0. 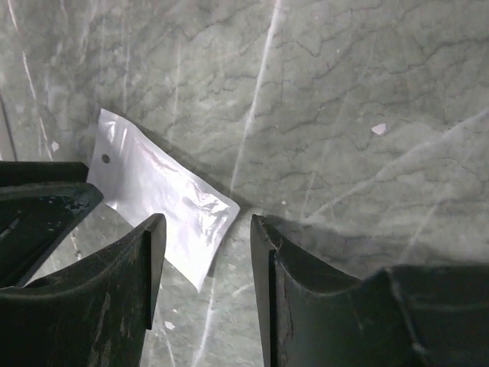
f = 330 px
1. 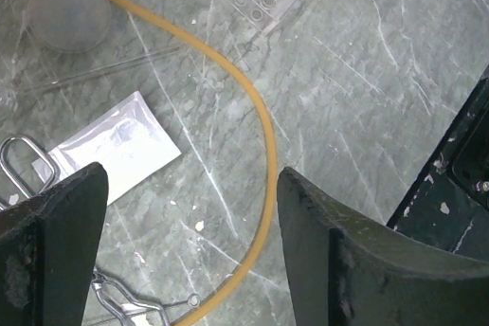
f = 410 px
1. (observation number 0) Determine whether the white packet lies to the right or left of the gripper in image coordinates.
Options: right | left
left
